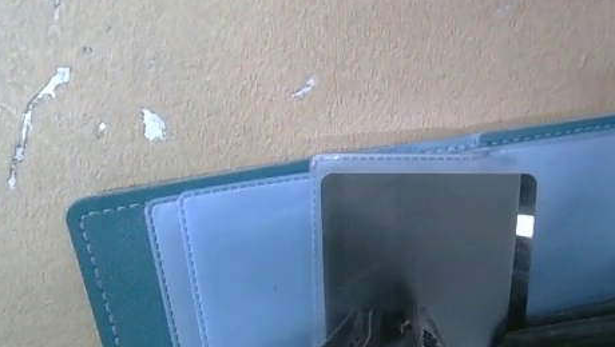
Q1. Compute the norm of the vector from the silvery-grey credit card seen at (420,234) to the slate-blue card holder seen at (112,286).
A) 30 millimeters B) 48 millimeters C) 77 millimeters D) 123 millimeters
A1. C

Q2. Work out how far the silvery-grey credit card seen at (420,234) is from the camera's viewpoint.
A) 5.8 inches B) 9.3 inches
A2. A

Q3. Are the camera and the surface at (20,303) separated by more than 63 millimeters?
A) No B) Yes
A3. B

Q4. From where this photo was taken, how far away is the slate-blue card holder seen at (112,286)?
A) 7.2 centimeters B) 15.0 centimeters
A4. B

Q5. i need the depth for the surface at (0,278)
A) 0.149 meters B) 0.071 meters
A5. A

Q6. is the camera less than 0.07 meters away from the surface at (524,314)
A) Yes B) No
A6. B

